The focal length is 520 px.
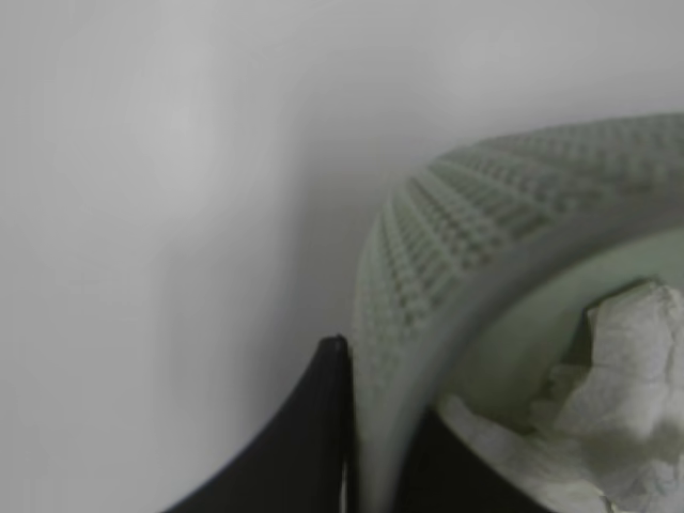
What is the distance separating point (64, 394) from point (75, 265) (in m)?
0.05

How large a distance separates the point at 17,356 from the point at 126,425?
0.151ft

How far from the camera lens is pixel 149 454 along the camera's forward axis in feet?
0.68

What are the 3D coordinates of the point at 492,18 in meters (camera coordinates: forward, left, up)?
(0.181, -0.051, 0.075)

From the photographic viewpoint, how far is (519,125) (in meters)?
0.19

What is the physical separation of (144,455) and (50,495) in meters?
0.04

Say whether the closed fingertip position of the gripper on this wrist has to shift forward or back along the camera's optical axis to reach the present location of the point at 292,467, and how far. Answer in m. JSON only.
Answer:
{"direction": "back", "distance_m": 0.050}

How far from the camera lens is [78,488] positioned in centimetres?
20.7

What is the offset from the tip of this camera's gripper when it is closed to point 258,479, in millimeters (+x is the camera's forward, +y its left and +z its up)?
(-53, 13, 1)

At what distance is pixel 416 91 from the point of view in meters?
0.18

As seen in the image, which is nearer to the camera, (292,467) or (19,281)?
(292,467)

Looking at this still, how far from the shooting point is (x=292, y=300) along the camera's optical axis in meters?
0.20

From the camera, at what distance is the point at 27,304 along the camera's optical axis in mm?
184

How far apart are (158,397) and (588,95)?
0.19m

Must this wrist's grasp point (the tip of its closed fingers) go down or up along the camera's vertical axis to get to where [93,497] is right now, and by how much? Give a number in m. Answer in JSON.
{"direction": "down", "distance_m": 0.070}

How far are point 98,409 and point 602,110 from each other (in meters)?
0.22

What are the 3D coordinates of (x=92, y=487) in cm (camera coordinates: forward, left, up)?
(20.7, 9.8, -9.7)

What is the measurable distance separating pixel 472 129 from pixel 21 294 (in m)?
0.17

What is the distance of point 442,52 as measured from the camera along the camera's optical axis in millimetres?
183

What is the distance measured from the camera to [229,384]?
0.662 feet

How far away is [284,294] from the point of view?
0.642 feet

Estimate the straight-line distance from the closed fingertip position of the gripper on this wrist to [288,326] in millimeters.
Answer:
81

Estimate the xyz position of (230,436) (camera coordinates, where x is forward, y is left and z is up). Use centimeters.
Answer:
(21.0, 4.4, -7.8)

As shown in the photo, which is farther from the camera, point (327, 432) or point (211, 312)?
point (211, 312)
